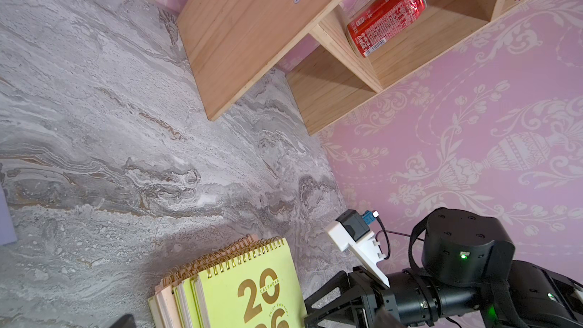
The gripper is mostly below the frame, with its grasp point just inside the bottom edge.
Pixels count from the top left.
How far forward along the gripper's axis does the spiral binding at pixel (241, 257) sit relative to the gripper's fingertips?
142 mm along the approach axis.

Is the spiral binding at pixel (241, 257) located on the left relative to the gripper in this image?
yes

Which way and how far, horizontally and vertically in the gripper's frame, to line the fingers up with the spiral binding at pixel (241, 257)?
You'd move 17 mm left and 96 mm down.

